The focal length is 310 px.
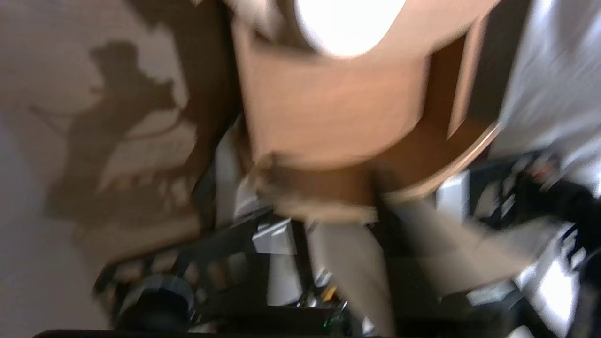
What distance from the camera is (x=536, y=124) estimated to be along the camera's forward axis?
615 millimetres

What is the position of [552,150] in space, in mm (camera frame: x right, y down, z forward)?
(473, -43, 572)

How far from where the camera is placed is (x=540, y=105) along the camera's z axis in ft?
1.96

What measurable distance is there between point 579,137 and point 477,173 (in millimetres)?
246

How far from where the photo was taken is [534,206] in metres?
0.53

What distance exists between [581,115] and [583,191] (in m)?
0.20

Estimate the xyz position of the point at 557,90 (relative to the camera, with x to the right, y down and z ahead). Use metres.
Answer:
(0.489, -0.157, 0.581)

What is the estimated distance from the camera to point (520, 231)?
61.2 cm

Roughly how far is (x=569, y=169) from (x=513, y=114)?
0.476 feet

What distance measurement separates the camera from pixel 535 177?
1.712 ft

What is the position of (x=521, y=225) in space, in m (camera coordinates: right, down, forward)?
(0.407, 0.096, 0.561)

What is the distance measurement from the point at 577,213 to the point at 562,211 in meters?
0.02

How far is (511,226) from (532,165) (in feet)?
0.38

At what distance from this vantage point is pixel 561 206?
1.595 ft

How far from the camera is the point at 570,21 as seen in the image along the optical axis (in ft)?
1.76

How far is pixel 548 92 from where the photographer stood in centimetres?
58.6

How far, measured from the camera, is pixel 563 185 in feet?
1.60

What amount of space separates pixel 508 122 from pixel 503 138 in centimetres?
3.2
